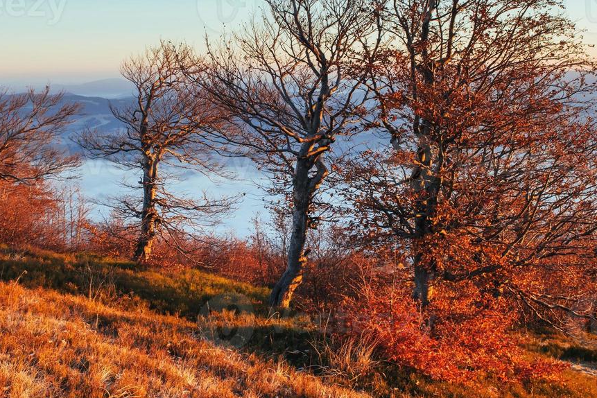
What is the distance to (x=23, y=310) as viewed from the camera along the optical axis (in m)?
8.47

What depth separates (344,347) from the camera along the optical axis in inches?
387

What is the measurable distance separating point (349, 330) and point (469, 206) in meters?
4.34

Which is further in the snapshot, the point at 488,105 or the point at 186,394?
the point at 488,105

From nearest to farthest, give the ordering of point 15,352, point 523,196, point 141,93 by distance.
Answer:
point 15,352, point 523,196, point 141,93

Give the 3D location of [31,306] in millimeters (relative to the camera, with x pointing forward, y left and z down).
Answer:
(8762, 5231, 2094)

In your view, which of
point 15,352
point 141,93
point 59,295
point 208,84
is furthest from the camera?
point 141,93

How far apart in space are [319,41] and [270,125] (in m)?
3.00

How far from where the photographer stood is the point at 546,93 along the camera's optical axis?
12.1 m

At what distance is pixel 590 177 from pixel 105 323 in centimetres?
1230

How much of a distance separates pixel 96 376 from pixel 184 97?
1715cm

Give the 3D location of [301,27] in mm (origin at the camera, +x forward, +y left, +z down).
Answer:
(14119, -59, -5360)

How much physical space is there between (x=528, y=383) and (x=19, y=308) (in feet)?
38.8

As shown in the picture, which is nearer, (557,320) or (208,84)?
(557,320)

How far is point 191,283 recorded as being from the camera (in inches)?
577

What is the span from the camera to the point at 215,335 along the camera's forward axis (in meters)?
9.93

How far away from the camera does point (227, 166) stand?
915 inches

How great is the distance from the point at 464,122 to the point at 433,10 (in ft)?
11.6

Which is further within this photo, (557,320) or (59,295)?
(557,320)

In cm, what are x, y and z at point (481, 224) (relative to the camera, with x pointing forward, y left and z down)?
(1269, -489, 65)

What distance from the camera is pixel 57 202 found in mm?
47347

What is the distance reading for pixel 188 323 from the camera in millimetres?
10653

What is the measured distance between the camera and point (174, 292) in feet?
43.7
